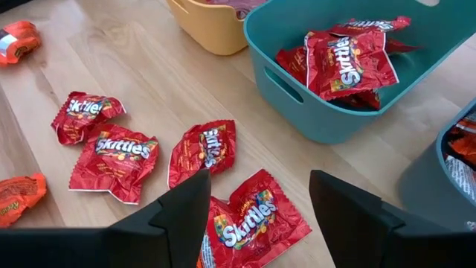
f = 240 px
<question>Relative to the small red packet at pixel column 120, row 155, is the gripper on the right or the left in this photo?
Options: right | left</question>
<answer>right</answer>
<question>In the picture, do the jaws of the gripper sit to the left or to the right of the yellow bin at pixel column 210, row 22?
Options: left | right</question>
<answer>right</answer>
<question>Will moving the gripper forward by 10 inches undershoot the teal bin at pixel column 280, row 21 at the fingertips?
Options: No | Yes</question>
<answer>No</answer>
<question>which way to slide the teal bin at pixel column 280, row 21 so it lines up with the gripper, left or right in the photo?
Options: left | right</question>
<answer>left</answer>
